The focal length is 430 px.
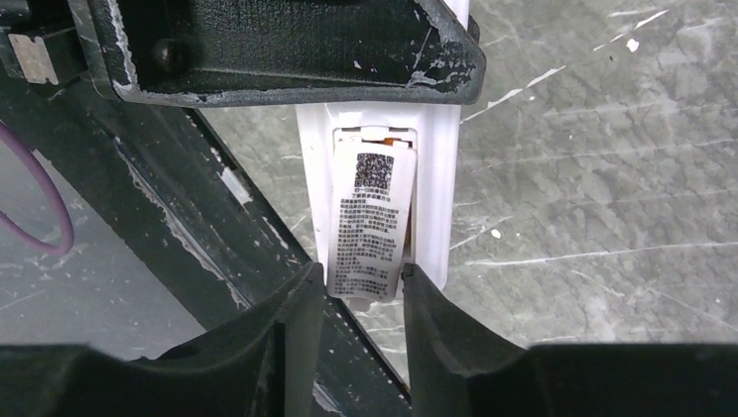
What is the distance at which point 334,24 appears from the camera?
0.319 feet

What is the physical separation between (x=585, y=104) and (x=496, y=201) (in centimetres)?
8.3

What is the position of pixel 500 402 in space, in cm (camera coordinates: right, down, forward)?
(1.3, 1.9, 4.1)

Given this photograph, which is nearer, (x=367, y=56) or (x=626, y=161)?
(x=367, y=56)

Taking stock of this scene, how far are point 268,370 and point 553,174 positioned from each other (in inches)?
10.11

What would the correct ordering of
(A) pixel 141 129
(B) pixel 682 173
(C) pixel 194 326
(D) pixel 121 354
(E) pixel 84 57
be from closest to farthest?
(E) pixel 84 57 < (B) pixel 682 173 < (A) pixel 141 129 < (C) pixel 194 326 < (D) pixel 121 354

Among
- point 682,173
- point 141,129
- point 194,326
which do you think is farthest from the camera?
point 194,326

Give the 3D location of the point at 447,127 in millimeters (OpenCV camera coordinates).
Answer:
(22, -23, 122)

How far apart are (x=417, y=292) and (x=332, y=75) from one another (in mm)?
57

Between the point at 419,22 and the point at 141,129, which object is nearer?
the point at 419,22

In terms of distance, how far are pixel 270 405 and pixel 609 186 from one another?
0.906 ft

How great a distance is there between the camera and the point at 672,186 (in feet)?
0.908

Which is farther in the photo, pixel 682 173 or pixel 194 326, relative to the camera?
pixel 194 326

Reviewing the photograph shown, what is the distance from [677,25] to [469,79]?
8.46 inches

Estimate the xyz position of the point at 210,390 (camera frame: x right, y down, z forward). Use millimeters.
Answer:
(-19, 22, 51)

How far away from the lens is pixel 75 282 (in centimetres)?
37.8

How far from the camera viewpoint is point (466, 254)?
0.318 meters

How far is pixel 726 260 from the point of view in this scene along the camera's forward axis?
0.962ft

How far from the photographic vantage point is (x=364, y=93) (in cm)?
10.5

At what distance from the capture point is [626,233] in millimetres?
295

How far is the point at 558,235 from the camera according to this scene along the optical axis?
11.89 inches

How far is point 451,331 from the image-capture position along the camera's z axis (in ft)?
0.270

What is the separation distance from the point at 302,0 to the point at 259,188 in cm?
23.6
